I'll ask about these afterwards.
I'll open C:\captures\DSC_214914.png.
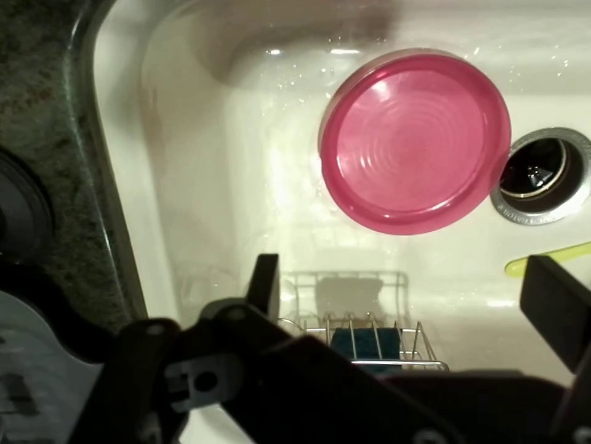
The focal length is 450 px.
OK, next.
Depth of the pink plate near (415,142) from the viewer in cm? about 45.1 cm
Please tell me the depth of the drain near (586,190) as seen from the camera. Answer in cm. about 47.4 cm
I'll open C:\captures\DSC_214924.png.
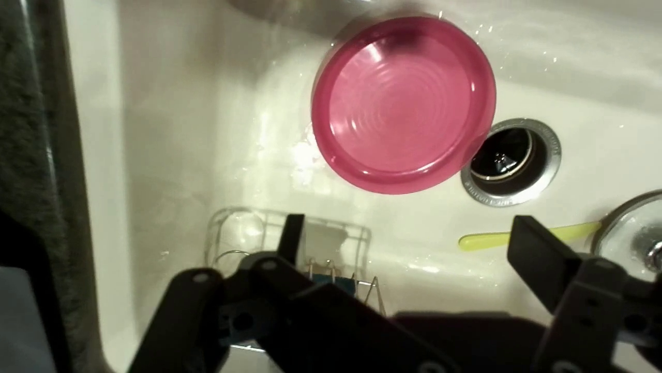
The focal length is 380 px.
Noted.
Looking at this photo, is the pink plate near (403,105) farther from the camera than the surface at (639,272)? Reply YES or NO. NO
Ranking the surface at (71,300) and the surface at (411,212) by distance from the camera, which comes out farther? the surface at (411,212)
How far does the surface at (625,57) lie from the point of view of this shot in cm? about 37.3 cm
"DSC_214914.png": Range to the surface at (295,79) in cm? about 42.7 cm
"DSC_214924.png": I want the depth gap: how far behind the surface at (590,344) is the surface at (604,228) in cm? about 39.6 cm
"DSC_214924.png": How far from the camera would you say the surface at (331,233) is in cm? about 48.1 cm
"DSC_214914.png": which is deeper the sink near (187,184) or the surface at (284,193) the surface at (284,193)
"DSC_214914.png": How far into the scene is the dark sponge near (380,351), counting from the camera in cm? about 42.3 cm
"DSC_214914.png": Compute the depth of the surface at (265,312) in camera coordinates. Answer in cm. about 12.6 cm
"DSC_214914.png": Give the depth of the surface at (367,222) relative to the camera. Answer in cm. about 48.6 cm
